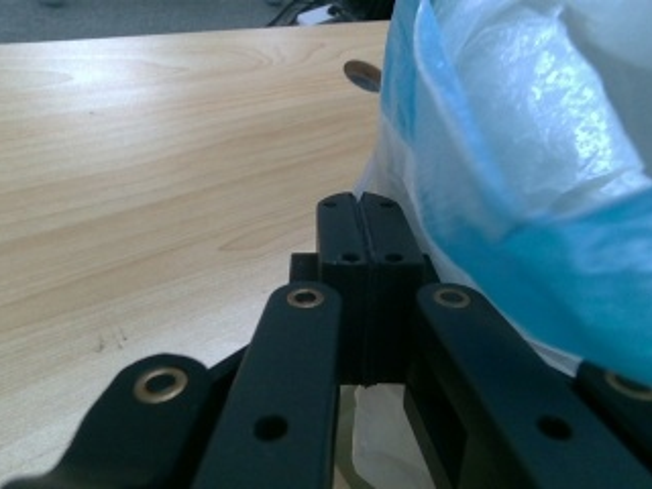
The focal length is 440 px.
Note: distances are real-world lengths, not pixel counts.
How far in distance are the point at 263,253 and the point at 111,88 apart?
16.9 cm

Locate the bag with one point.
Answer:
(549, 174)

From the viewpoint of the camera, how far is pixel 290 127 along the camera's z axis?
356 millimetres

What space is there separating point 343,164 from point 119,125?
6.48 inches

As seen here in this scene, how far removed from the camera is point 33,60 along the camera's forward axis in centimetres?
30.6

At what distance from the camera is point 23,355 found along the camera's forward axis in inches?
8.03

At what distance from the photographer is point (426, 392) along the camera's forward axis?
0.257 feet

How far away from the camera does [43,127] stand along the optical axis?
0.278 meters

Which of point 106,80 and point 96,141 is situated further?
point 106,80

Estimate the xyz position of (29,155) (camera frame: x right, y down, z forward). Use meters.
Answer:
(-0.178, -0.053, 0.263)

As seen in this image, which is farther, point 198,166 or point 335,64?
point 335,64

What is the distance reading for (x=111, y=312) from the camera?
228mm

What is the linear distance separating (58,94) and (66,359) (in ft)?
0.618

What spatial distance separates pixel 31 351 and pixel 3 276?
0.044m

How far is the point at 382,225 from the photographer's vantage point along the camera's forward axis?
100 millimetres

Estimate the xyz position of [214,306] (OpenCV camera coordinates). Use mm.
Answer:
(-63, 35, 249)

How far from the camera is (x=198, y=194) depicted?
0.289m

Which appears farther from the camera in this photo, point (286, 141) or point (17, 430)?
point (286, 141)
